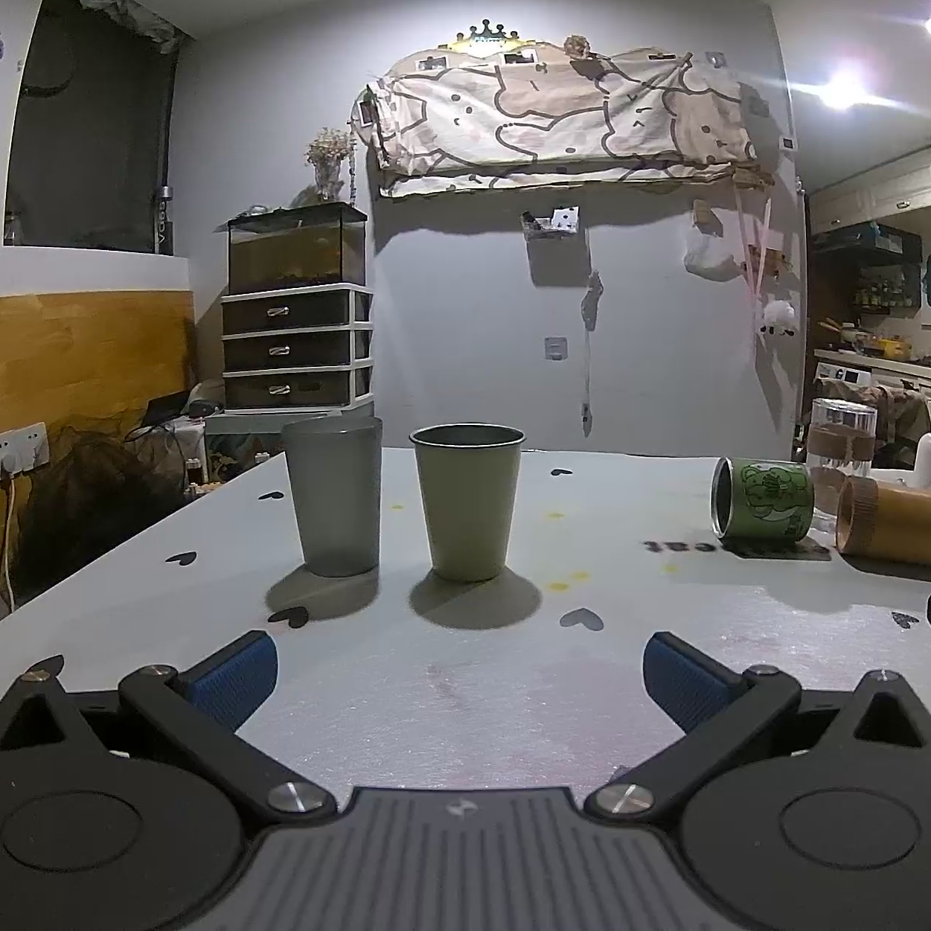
<question>Tapping the green can @ (757, 498) on its right side as the camera sees it: will that move the green can @ (757, 498) away from the grey tumbler @ (335, 455)?
A: no
B: yes</question>
<answer>A</answer>
<question>The arm must reach the grey tumbler @ (335, 455), starting from the green can @ (757, 498); which direction across the image is that, left or right?
A: right
B: left</question>
<answer>B</answer>
